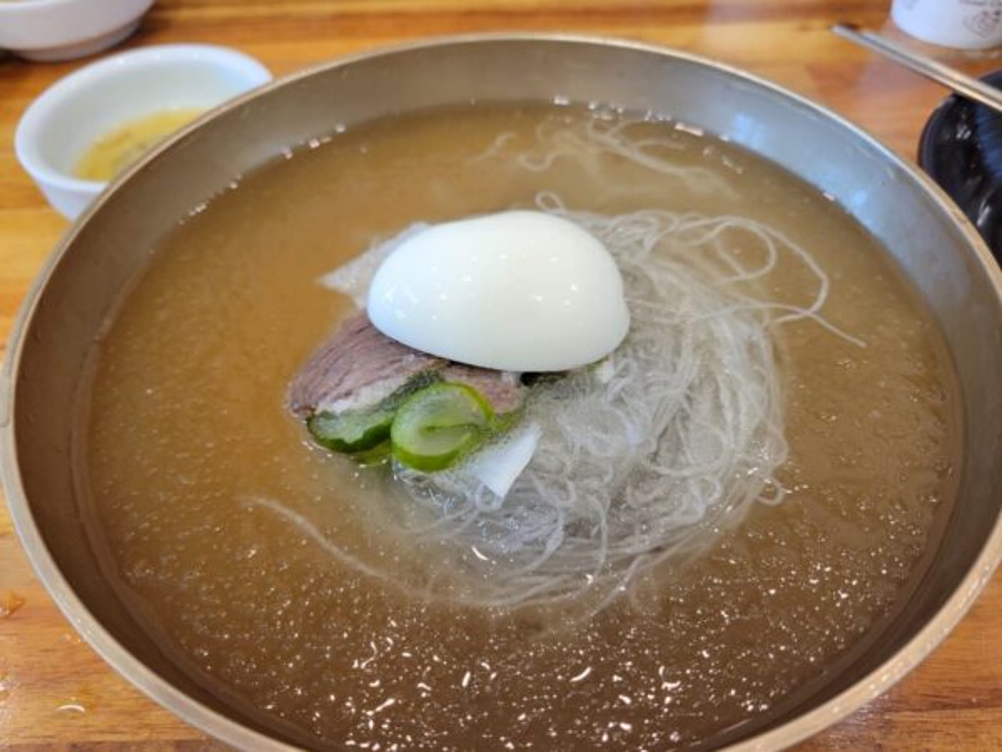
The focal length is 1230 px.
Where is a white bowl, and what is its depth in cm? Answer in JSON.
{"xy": [121, 104], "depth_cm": 40.4}
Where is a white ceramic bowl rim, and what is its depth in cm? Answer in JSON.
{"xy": [97, 81], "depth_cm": 39.6}
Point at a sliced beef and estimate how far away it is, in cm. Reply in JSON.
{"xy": [383, 373], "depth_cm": 29.5}
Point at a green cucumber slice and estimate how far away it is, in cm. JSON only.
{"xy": [440, 425], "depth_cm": 28.1}
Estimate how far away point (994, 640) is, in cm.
27.6
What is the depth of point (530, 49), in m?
0.380
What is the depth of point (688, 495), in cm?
29.2
